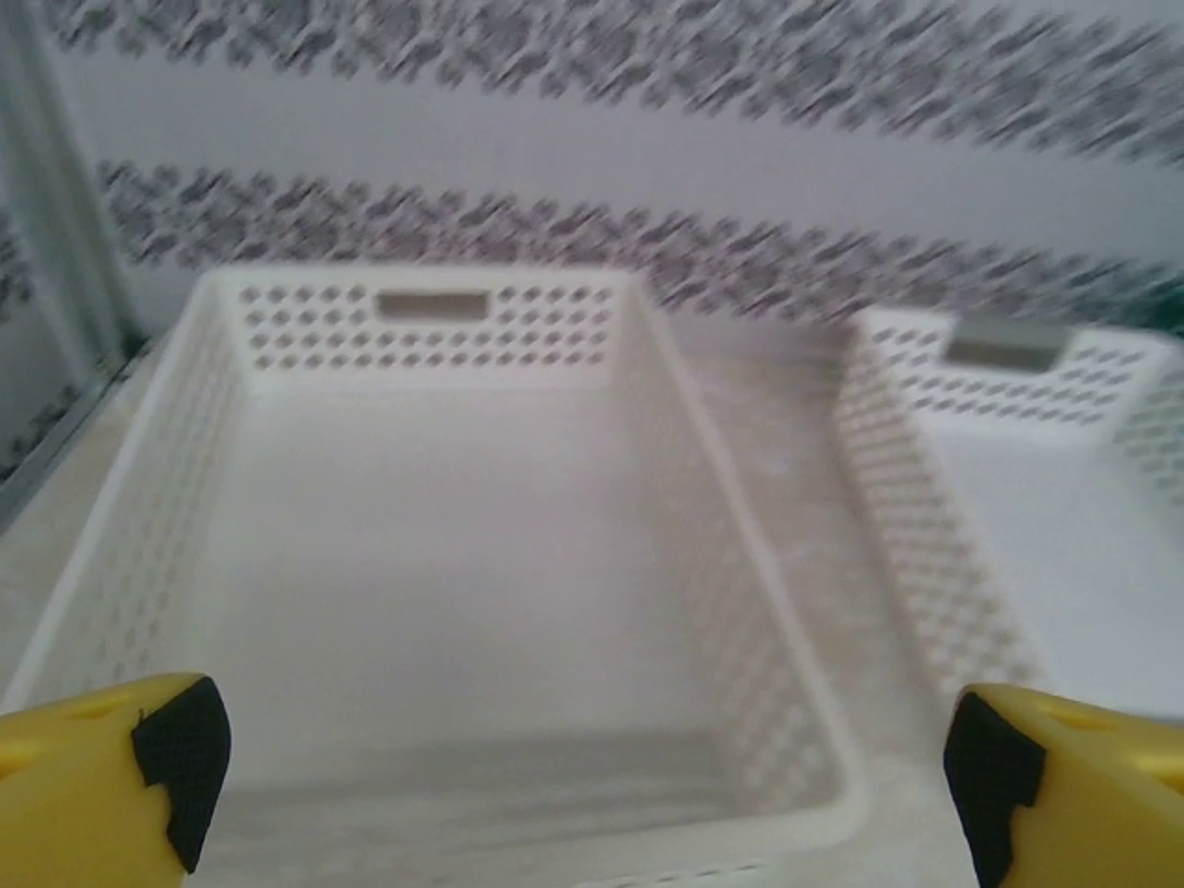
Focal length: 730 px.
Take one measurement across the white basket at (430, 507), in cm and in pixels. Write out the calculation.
Real span: about 25.4 cm
Edge pixels: (65, 573), (777, 580)
Span in pixels = sqrt((777 - 65)^2 + (580 - 573)^2) = 712 px
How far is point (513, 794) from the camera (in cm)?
28.5
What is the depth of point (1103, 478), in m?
0.464
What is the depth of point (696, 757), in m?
0.302
